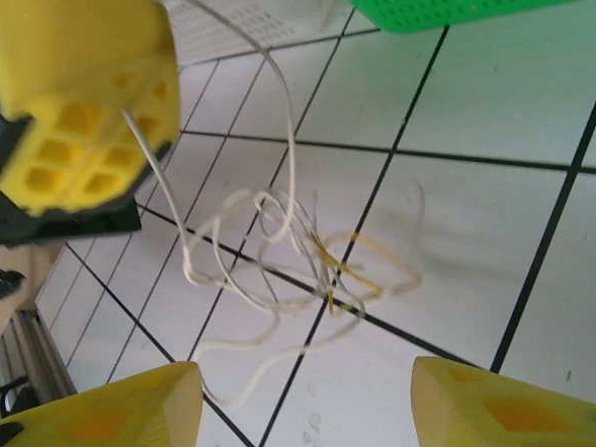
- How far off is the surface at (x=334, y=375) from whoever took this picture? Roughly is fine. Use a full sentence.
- The distance from the camera to the surface at (x=334, y=375) is 22 centimeters.
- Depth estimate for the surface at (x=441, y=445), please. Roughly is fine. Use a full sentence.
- In camera coordinates, the surface at (x=441, y=445) has a depth of 7 centimeters.
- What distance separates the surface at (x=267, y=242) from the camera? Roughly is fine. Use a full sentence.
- The estimated depth of the surface at (x=267, y=242) from the camera is 29 centimeters.
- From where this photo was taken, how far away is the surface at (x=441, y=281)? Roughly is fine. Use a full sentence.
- By my estimate, the surface at (x=441, y=281) is 20 centimeters from the camera.
